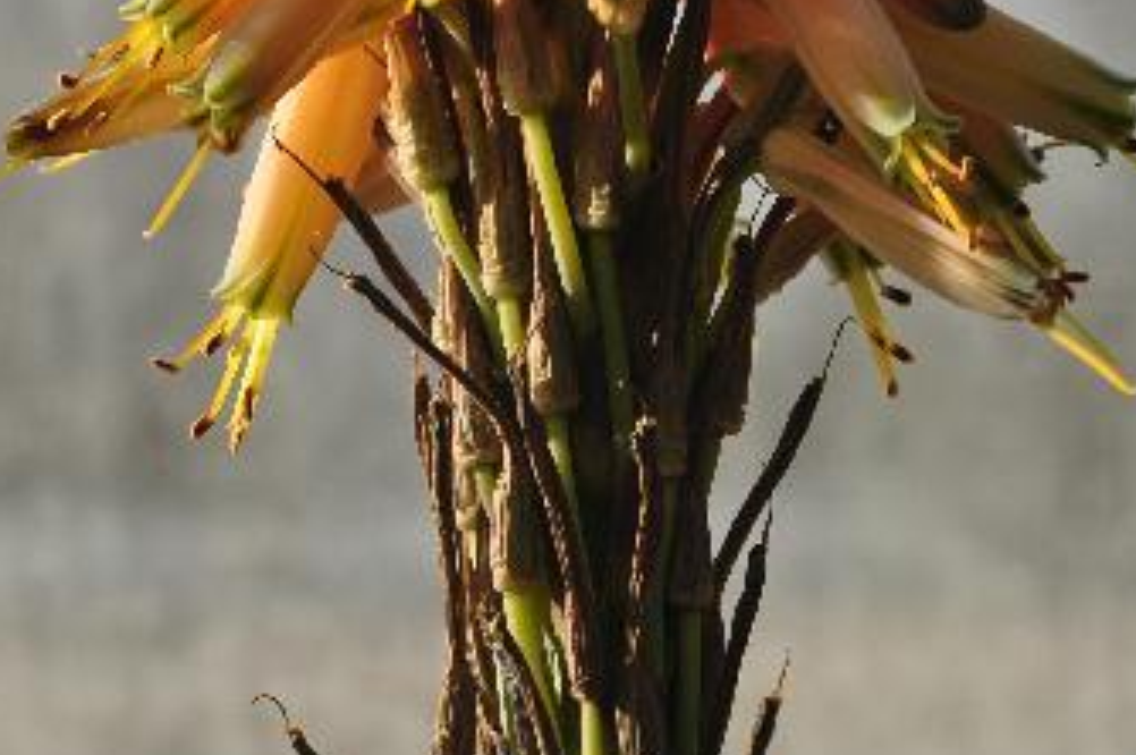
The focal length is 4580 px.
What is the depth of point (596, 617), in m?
0.39
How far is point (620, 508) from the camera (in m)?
0.40
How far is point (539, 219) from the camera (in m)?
0.40
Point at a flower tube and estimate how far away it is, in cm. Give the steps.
Position in the image: (284, 226)
Endpoints: (202, 437), (358, 45)
Size in the image = sqrt((358 - 202)**2 + (437 - 45)**2) = 422 px
Physical size ~ 3.8 cm
Depth = focal length * physical size / size in the image = 4580 * 3.8 / 422 = 41.2 cm
